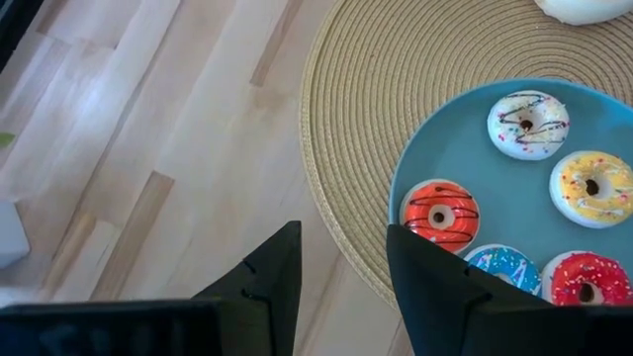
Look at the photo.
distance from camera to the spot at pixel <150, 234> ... 24.7 centimetres
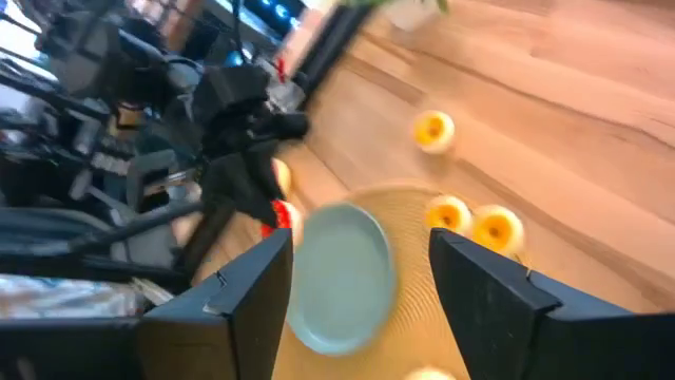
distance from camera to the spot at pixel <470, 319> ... 8.2 centimetres
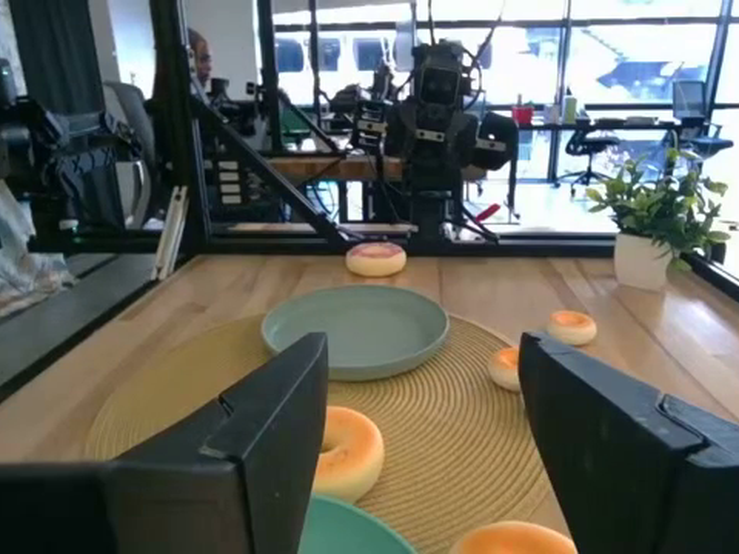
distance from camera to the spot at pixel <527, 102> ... 444.3 centimetres
